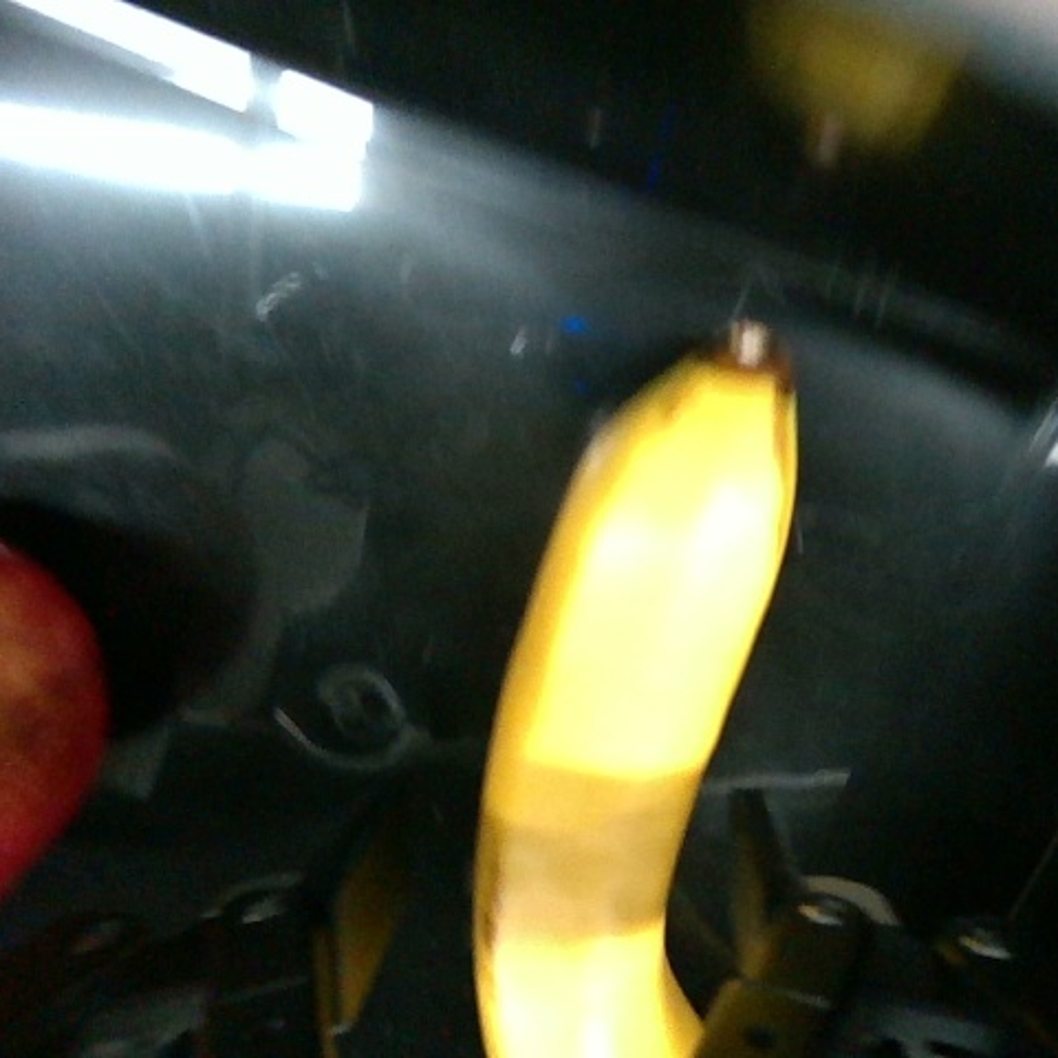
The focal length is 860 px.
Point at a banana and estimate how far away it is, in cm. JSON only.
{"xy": [664, 552], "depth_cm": 12.2}
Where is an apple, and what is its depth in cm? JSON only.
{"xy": [7, 706], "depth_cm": 12.7}
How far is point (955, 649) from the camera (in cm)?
17.0
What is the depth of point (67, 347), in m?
0.152
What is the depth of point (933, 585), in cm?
16.6
